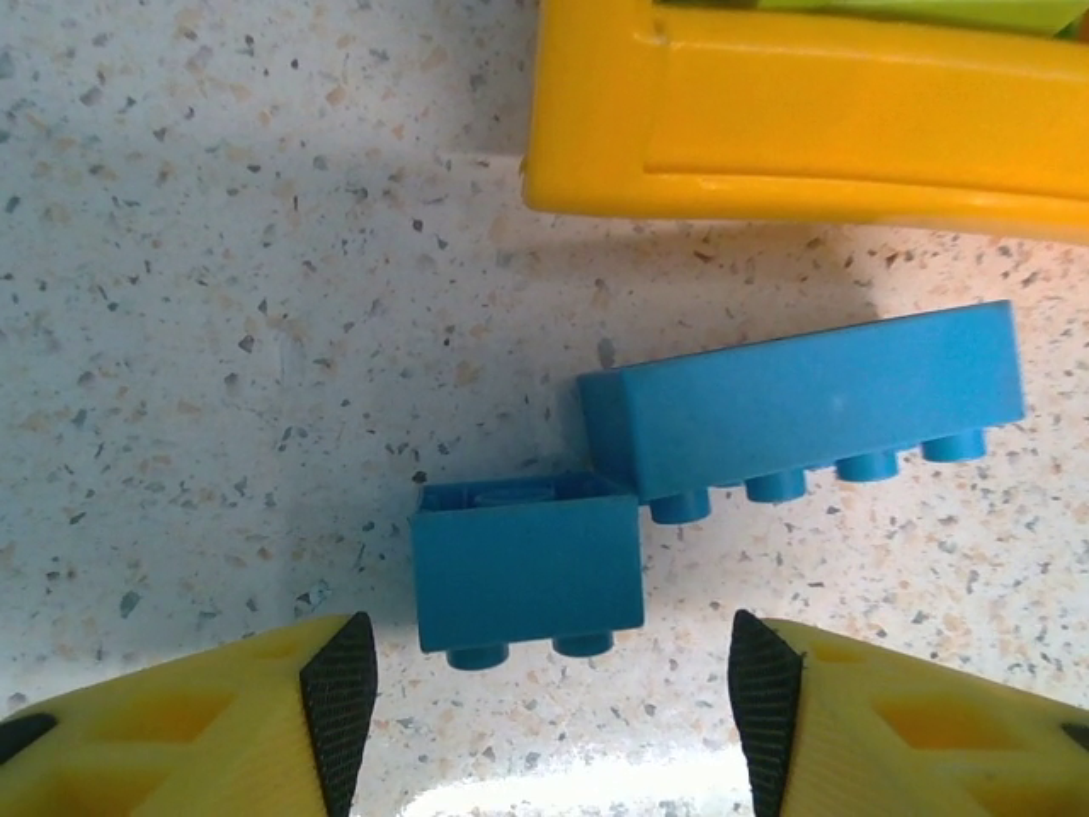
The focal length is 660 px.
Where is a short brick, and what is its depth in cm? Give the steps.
Pixel: (528, 571)
Edge pixels: (416, 580), (638, 562)
Apparent span = √((638 - 416)² + (580 - 562)²) = 223 px
True span ≈ 3.1 cm
Depth = focal length · true span / apparent span = 660 · 3.1 / 223 = 9.2 cm
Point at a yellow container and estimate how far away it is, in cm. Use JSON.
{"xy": [817, 119], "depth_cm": 8.7}
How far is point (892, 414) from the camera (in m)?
0.10
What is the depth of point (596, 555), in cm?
9.2
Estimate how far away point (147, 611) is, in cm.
11.4
